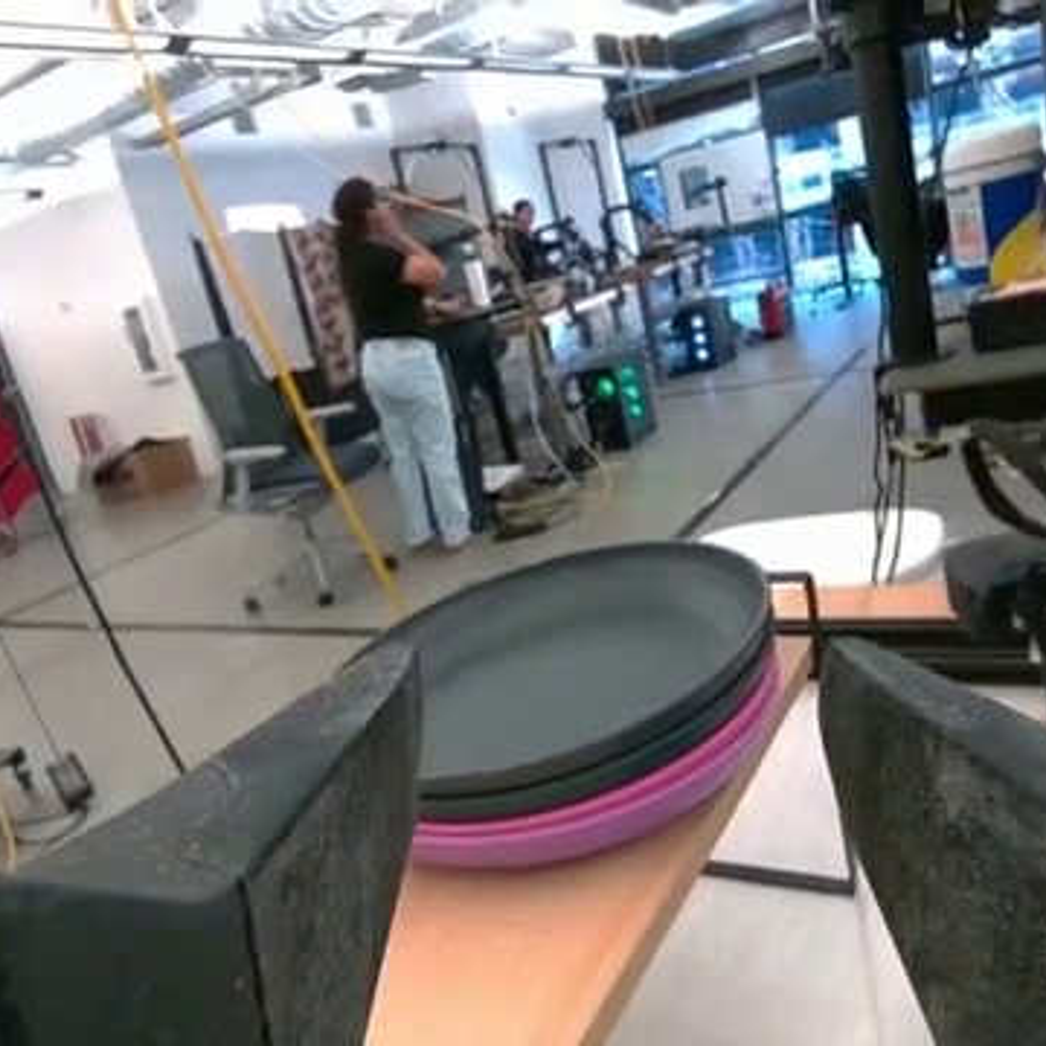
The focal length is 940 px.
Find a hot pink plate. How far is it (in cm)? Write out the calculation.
Position in the image: (538, 841)
Edge pixels: (456, 865), (765, 723)
Size in pixels = √((765 - 456)² + (865 - 723)²) = 340 px
Real size ≈ 12.2 cm
Depth = focal length · real size / size in pixels = 940 · 12.2 / 340 = 33.7 cm
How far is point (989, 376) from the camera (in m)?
0.934
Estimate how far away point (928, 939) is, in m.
0.081
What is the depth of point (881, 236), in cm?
95.7
